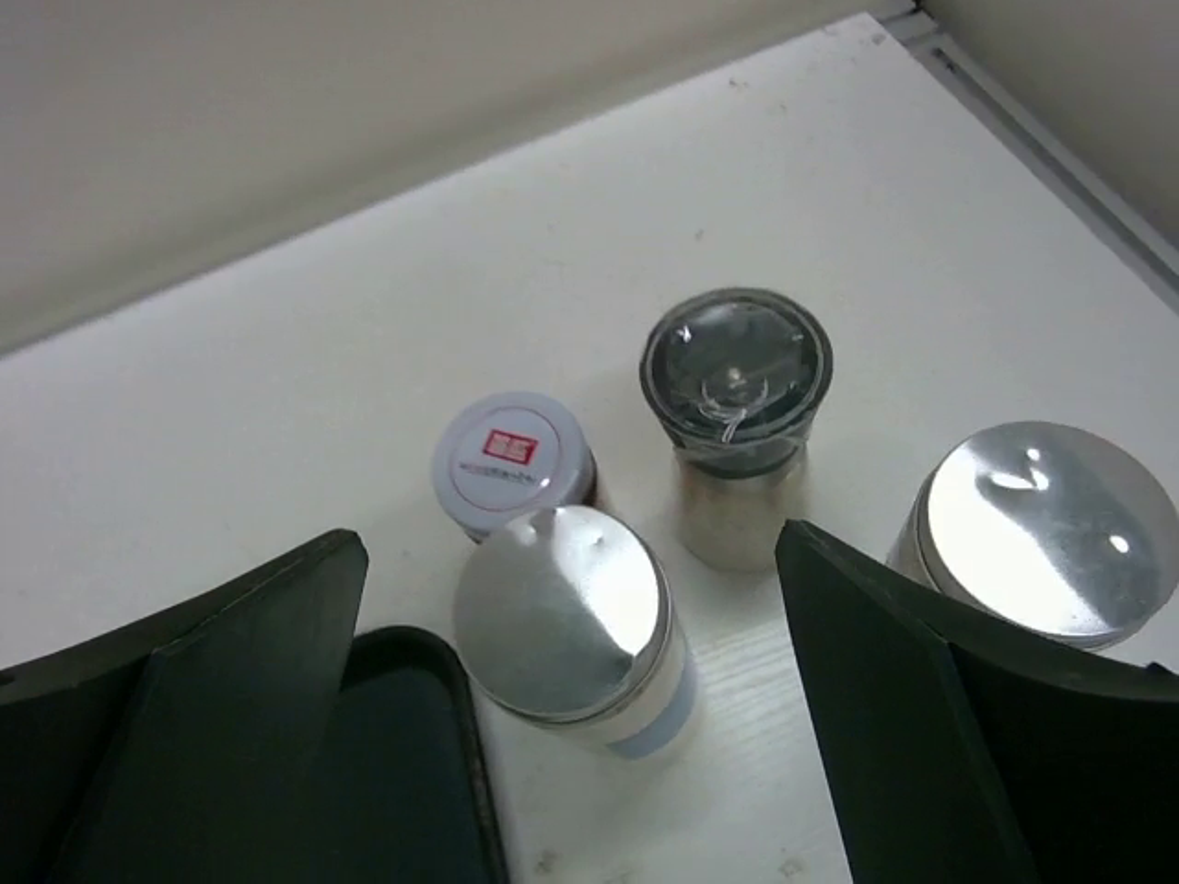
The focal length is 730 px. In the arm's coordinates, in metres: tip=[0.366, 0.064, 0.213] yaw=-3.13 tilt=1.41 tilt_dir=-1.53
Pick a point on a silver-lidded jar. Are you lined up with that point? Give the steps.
Silver-lidded jar: at (566, 630)
Spot straight below the gripper: (611, 608)
Gap right in the picture ~ -0.011 m
Gap up in the picture ~ -0.005 m
Picture right, in the arm's axes = (cos(yaw), sin(yaw)) = (cos(-3.13), sin(-3.13)) = (-1.000, -0.012)
Picture up, in the arm's axes = (-sin(yaw), cos(yaw)) = (0.012, -1.000)
Move = gap right * picture right + gap up * picture up = -0.011 * (-1.000, -0.012) + (-0.005) * (0.012, -1.000) = (0.011, 0.005) m
Target = tip + move = (0.366, 0.064) + (0.011, 0.005) = (0.377, 0.069) m
Distance to move = sqrt(0.011**2 + 0.005**2) = 0.012 m
Lined up (within 0.02 m)? 0.012 < 0.02, so yes
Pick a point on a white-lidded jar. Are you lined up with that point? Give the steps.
White-lidded jar: at (513, 455)
Spot straight below the gripper: (611, 608)
Gap right in the picture ~ -0.045 m
Gap up in the picture ~ 0.080 m
Picture right, in the arm's axes = (cos(yaw), sin(yaw)) = (cos(-3.13), sin(-3.13)) = (-1.000, -0.012)
Picture up, in the arm's axes = (-sin(yaw), cos(yaw)) = (0.012, -1.000)
Move = gap right * picture right + gap up * picture up = -0.045 * (-1.000, -0.012) + 0.080 * (0.012, -1.000) = (0.046, -0.079) m
Target = tip + move = (0.366, 0.064) + (0.046, -0.079) = (0.412, -0.015) m
Distance to move = sqrt(0.046**2 + (-0.079)**2) = 0.091 m
Lined up (within 0.02 m)? 0.091 >= 0.02, so no
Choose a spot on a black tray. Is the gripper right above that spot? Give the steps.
Black tray: at (398, 809)
Spot straight below the gripper: (611, 608)
Gap right in the picture ~ -0.125 m
Gap up in the picture ~ -0.034 m
Picture right, in the arm's axes = (cos(yaw), sin(yaw)) = (cos(-3.13), sin(-3.13)) = (-1.000, -0.012)
Picture up, in the arm's axes = (-sin(yaw), cos(yaw)) = (0.012, -1.000)
Move = gap right * picture right + gap up * picture up = -0.125 * (-1.000, -0.012) + (-0.034) * (0.012, -1.000) = (0.125, 0.036) m
Target = tip + move = (0.366, 0.064) + (0.125, 0.036) = (0.491, 0.100) m
Distance to move = sqrt(0.125**2 + 0.036**2) = 0.130 m
Lined up (within 0.02 m)? 0.130 >= 0.02, so no
